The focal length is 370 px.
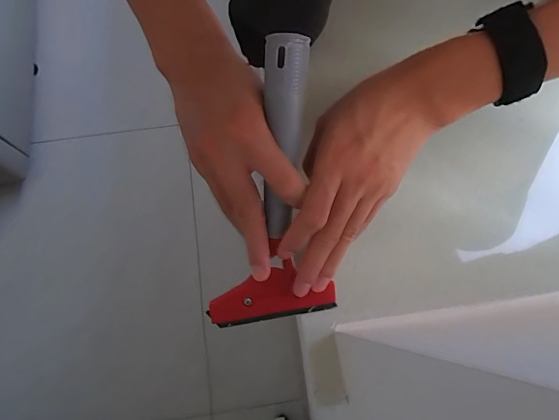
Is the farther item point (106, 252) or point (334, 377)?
point (106, 252)

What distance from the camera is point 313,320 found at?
0.305 metres

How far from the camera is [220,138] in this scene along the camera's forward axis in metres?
0.237

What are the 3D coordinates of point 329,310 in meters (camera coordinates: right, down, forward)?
(0.041, 0.083, 0.308)

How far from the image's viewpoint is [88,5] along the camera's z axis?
4.646 ft

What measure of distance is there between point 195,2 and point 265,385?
88.3 centimetres

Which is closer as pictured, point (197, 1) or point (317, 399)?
point (197, 1)

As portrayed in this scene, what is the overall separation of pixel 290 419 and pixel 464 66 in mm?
869

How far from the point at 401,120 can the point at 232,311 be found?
18.8cm

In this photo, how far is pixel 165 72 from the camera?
28.1 centimetres

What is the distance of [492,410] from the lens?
0.611 meters

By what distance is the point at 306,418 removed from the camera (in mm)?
886

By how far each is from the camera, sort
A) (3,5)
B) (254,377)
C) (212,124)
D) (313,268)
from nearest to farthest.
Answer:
(212,124), (313,268), (254,377), (3,5)

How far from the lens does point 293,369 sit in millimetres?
855

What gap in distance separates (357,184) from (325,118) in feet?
0.194

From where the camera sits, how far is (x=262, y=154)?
23.7cm

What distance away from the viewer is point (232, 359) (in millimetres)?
951

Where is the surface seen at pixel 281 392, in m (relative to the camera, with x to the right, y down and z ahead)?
(0.005, 0.446, 0.913)

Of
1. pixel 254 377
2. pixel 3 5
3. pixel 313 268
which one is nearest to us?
pixel 313 268

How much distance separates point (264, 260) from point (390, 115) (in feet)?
0.438

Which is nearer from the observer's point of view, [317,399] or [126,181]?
[317,399]

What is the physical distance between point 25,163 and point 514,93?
1162 mm

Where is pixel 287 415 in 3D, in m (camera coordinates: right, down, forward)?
(0.018, 0.488, 0.884)
